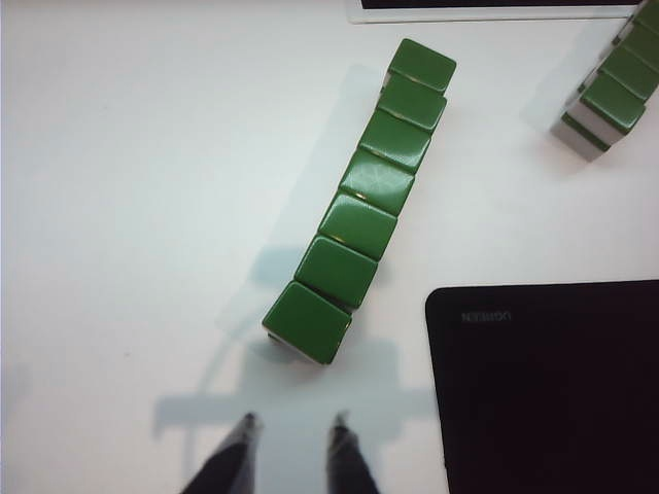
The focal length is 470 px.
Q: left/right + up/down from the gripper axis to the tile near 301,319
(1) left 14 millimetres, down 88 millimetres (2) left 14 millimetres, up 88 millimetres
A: 1
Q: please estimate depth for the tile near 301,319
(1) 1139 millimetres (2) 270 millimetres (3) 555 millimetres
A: 2
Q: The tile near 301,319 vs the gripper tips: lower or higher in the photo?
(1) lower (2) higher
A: 2
